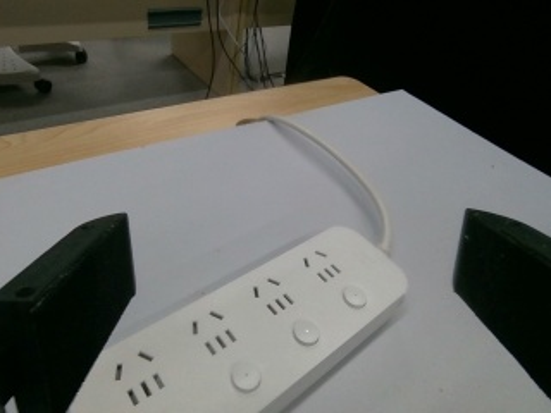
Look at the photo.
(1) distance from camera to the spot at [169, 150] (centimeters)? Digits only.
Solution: 35.1
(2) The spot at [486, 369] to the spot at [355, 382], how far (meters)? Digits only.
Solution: 0.091
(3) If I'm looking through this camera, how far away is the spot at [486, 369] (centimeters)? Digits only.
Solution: 24.5
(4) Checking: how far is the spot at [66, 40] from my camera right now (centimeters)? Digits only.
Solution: 114.7
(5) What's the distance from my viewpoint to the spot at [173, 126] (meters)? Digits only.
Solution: 0.418
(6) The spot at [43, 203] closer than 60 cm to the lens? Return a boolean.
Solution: True
